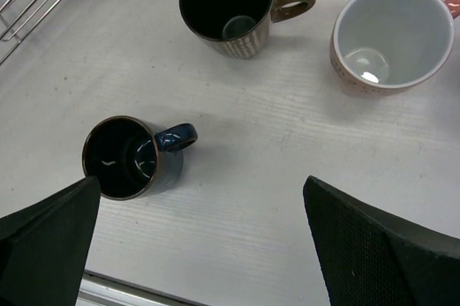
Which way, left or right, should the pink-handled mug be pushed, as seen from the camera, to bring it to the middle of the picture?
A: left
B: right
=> A
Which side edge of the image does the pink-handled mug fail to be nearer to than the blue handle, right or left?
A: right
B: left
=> B
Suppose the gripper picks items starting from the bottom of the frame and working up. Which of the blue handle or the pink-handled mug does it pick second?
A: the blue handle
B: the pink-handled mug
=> B
